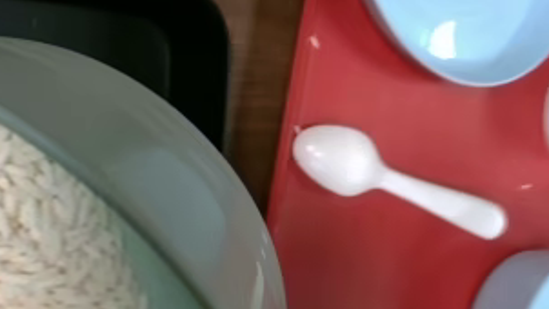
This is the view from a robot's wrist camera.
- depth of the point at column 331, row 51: 29.5 cm
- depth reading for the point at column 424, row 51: 31.6 cm
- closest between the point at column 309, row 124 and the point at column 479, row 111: The point at column 309, row 124
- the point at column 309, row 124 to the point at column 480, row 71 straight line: 11.4 cm
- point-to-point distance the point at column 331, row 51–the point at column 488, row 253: 17.0 cm
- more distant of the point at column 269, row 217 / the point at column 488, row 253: The point at column 488, row 253
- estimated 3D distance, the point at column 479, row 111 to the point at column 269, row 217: 15.3 cm
